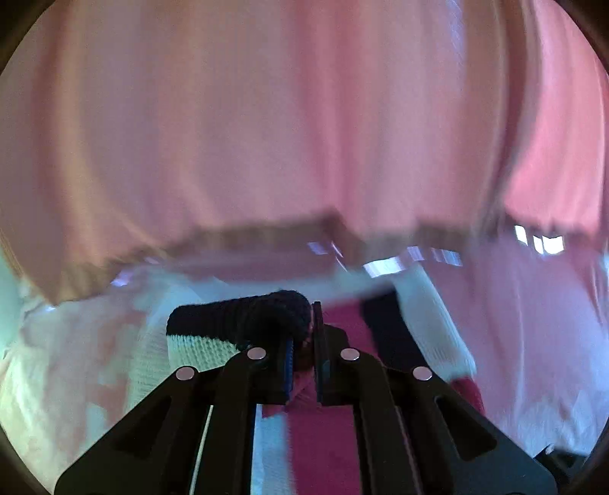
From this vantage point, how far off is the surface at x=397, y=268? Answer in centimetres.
37 centimetres.
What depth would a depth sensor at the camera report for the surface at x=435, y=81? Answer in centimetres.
21 centimetres.
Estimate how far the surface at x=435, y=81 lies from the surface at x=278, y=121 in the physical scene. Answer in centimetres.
22 centimetres.
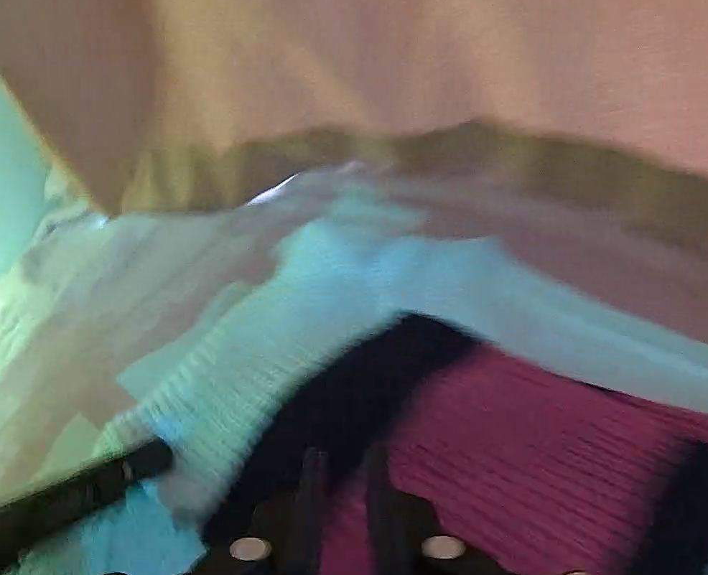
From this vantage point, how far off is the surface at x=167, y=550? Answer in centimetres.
17 centimetres.
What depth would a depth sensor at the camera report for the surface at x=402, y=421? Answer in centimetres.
19 centimetres.
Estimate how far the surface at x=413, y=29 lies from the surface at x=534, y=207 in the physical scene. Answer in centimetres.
15 centimetres.
